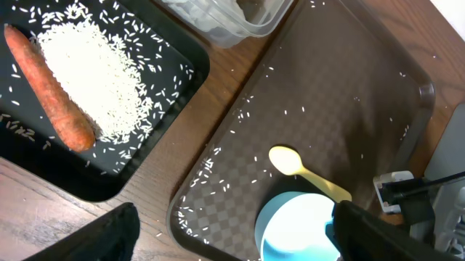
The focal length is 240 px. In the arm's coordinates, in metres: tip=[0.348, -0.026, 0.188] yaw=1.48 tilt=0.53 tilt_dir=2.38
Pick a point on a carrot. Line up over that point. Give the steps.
Carrot: pixel (71, 125)
Where the gripper would land: (176, 151)
Error right in the picture ≈ -0.100 m
Error up in the picture ≈ 0.031 m
Picture right, in the arm's axes = (cos(yaw), sin(yaw)) = (cos(1.48), sin(1.48)) = (0.091, 0.996)
Picture up, in the arm's axes = (-sin(yaw), cos(yaw)) = (-0.996, 0.091)
Move = error right × picture right + error up × picture up = -0.100 × (0.091, 0.996) + 0.031 × (-0.996, 0.091) = (-0.040, -0.097) m
New position = tip + move = (0.348, -0.026) + (-0.040, -0.097) = (0.308, -0.123) m
Distance to move = √((-0.040)² + (-0.097)²) = 0.105 m
Lined up before the move (within 0.02 m)? 0.105 ≥ 0.02, so no
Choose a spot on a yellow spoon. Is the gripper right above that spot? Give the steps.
Yellow spoon: pixel (285, 156)
Where the gripper would land: (176, 151)
Error right in the picture ≈ 0.143 m
Error up in the picture ≈ -0.011 m
Picture right, in the arm's axes = (cos(yaw), sin(yaw)) = (cos(1.48), sin(1.48)) = (0.091, 0.996)
Picture up, in the arm's axes = (-sin(yaw), cos(yaw)) = (-0.996, 0.091)
Move = error right × picture right + error up × picture up = 0.143 × (0.091, 0.996) + (-0.011) × (-0.996, 0.091) = (0.024, 0.141) m
New position = tip + move = (0.348, -0.026) + (0.024, 0.141) = (0.372, 0.115) m
Distance to move = √(0.024² + 0.141²) = 0.143 m
Lined up (within 0.02 m)? 0.143 ≥ 0.02, so no
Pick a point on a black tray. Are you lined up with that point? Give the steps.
Black tray: pixel (346, 75)
Where the gripper would land: (176, 151)
Error right in the picture ≈ 0.244 m
Error up in the picture ≈ 0.107 m
Picture right, in the arm's axes = (cos(yaw), sin(yaw)) = (cos(1.48), sin(1.48)) = (0.091, 0.996)
Picture up, in the arm's axes = (-sin(yaw), cos(yaw)) = (-0.996, 0.091)
Move = error right × picture right + error up × picture up = 0.244 × (0.091, 0.996) + 0.107 × (-0.996, 0.091) = (-0.084, 0.253) m
New position = tip + move = (0.348, -0.026) + (-0.084, 0.253) = (0.264, 0.227) m
Distance to move = √((-0.084)² + 0.253²) = 0.267 m
Lined up (within 0.02 m)? 0.267 ≥ 0.02, so no
